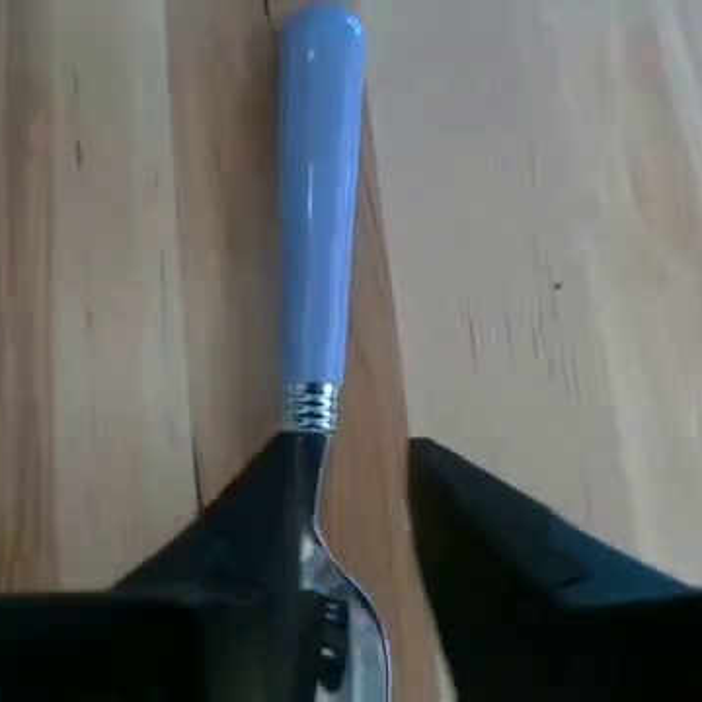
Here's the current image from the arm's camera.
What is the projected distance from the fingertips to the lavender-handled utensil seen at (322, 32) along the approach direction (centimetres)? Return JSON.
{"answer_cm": 5.4}
